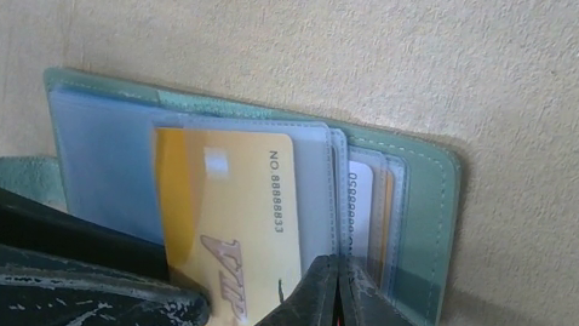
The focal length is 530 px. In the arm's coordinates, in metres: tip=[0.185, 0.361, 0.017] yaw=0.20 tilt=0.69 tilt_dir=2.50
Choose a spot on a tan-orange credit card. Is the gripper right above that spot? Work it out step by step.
Tan-orange credit card: at (225, 171)
Going straight down, the gripper lands at: (359, 256)
Gap right in the image ≈ -0.040 m
Gap up in the image ≈ 0.023 m
Image right, in the arm's axes = (cos(yaw), sin(yaw)) = (cos(0.20), sin(0.20)) = (0.980, 0.199)
Image up, in the arm's axes = (-sin(yaw), cos(yaw)) = (-0.199, 0.980)
Move = gap right × image right + gap up × image up = -0.040 × (0.980, 0.199) + 0.023 × (-0.199, 0.980) = (-0.044, 0.015) m
New position = tip + move = (0.185, 0.361) + (-0.044, 0.015) = (0.141, 0.376) m
Length of the move = √((-0.044)² + 0.015²) = 0.046 m
Lined up (within 0.02 m)? 0.046 ≥ 0.02, so no
